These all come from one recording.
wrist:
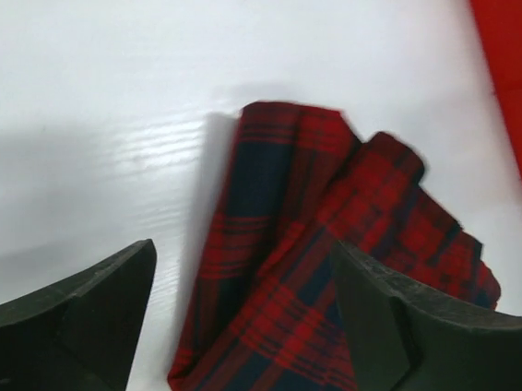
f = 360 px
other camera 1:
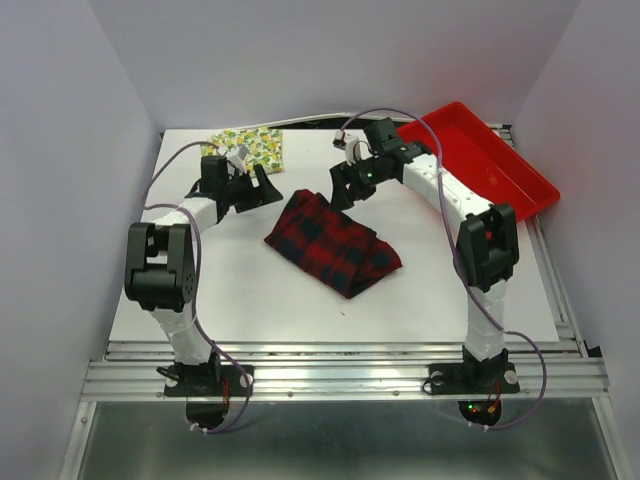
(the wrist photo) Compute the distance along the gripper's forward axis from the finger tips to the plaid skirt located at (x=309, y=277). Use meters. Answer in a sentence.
Counting only the direction the gripper points, the plaid skirt located at (x=309, y=277) is ahead of the jaw tips by 0.023 m.
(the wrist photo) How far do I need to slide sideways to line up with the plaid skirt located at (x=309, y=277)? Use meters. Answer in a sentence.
The lateral shift required before the jaws line up with the plaid skirt located at (x=309, y=277) is 0.038 m right.
